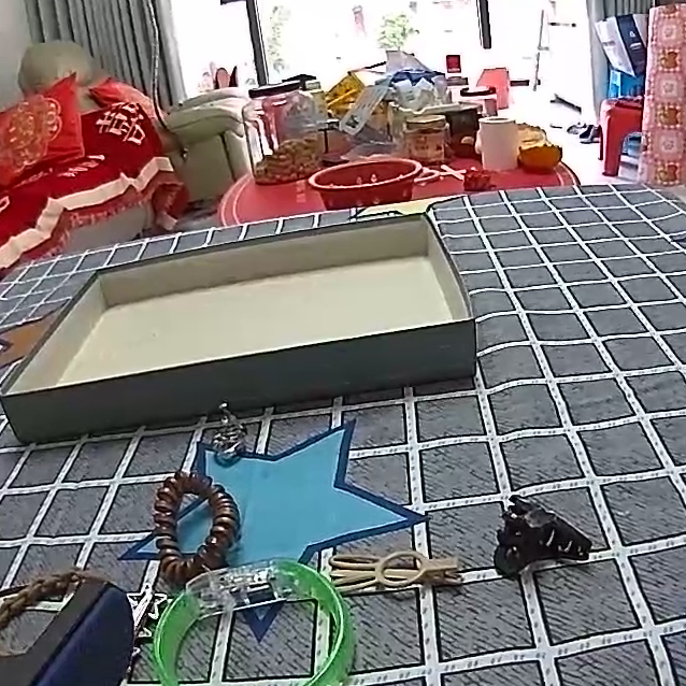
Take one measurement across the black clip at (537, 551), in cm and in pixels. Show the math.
True size ≈ 2.8 cm
Edges: (525, 577), (556, 513)
Size in the image = √((556 - 525)² + (577 - 513)²) = 71 px
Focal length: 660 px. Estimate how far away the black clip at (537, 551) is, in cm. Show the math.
Depth = focal length · true size / size in the image = 660 · 2.8 / 71 = 26.0 cm
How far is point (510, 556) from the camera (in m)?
0.250
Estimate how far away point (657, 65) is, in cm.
233.6
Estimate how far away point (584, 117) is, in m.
3.635
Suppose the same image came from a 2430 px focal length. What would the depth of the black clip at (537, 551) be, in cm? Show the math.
Depth = focal length · true size / size in the image = 2430 · 2.8 / 71 = 95.8 cm
